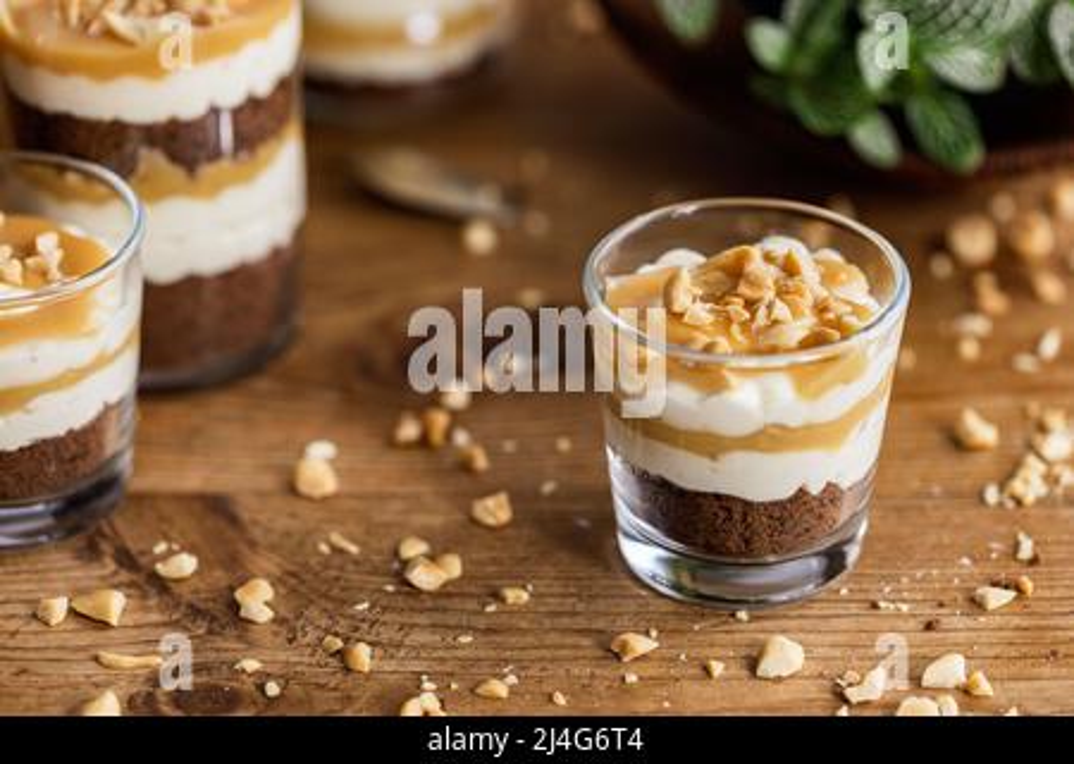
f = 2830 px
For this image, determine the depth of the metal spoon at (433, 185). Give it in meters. 0.788
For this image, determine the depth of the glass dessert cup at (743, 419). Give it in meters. 0.598
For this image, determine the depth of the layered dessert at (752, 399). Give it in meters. 0.596
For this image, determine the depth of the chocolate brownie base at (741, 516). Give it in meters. 0.613
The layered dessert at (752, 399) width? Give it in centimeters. 5.9
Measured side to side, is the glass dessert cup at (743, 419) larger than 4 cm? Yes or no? Yes.
